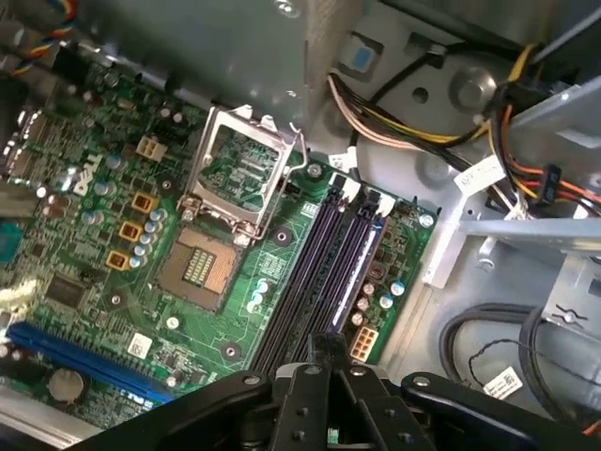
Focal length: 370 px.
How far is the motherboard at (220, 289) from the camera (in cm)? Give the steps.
Physical size: about 22.7 cm
Edges: (23, 203), (377, 357)
Size in pixels = sqrt((377 - 23)^2 + (357 - 203)^2) = 386 px
Depth = focal length * physical size / size in pixels = 370 * 22.7 / 386 = 21.8 cm
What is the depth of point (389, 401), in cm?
9.3
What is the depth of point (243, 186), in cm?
22.0
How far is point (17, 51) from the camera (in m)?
0.171
